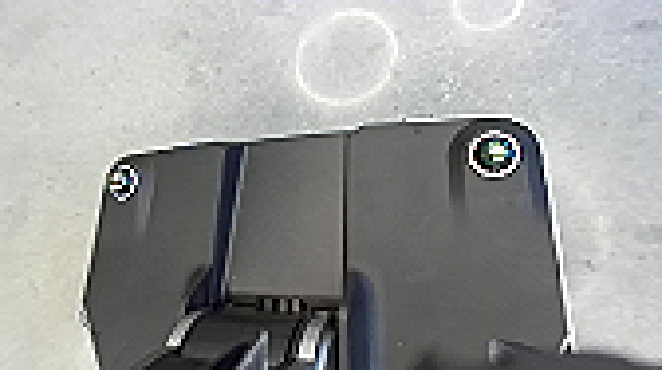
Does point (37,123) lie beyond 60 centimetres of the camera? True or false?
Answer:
True
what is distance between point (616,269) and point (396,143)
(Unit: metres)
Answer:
0.458 metres
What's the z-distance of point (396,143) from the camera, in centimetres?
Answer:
45.5 centimetres
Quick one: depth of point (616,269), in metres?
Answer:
0.589 metres
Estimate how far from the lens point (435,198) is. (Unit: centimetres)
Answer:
42.4 centimetres
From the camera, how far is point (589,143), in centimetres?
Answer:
63.7 centimetres
